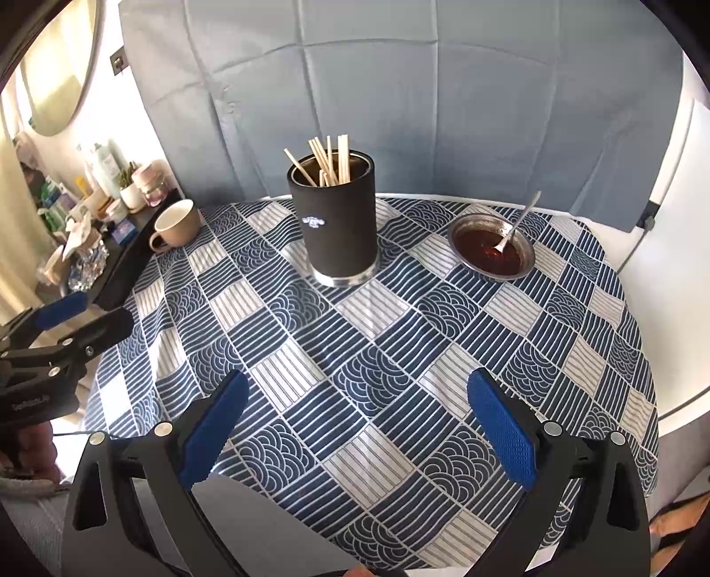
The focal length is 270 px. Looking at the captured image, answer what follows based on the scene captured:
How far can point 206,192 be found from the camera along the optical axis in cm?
54.9

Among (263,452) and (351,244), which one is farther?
(351,244)

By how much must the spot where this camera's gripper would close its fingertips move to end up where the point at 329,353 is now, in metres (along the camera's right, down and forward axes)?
(-0.033, 0.037, 0.211)

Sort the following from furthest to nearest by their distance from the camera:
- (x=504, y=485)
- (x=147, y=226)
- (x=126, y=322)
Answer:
(x=147, y=226) → (x=504, y=485) → (x=126, y=322)

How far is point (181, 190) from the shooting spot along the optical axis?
1.798 ft

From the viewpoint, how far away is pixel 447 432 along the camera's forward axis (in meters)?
0.27

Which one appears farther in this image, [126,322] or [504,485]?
[504,485]

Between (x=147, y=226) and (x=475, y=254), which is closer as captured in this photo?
(x=475, y=254)

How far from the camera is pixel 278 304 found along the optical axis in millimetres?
390

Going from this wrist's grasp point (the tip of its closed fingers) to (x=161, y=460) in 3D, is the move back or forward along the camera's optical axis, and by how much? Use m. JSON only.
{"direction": "back", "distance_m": 0.079}

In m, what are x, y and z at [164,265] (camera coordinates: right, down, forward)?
(-0.401, -0.064, 0.474)

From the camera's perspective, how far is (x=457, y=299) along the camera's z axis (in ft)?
1.22

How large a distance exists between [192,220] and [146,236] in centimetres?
13.2

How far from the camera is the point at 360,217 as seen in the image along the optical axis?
0.32 m

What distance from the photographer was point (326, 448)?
10.59 inches

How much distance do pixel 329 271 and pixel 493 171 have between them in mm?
366

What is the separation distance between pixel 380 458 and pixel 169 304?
41.6 centimetres

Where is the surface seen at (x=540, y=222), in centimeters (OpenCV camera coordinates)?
(38.2, -15.0, 45.3)

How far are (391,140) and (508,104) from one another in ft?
0.73

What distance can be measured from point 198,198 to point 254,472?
0.61 metres

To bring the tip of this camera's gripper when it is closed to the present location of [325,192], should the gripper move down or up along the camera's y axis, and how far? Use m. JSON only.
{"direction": "up", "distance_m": 0.149}

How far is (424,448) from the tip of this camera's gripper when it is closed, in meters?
0.20

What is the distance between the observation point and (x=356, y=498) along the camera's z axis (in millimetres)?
232

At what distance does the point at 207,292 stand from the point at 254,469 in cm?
29.5

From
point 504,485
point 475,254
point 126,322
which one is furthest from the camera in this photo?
point 475,254

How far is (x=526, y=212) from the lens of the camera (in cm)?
39.5

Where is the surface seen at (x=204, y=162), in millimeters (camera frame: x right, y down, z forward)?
(-329, -292, 482)
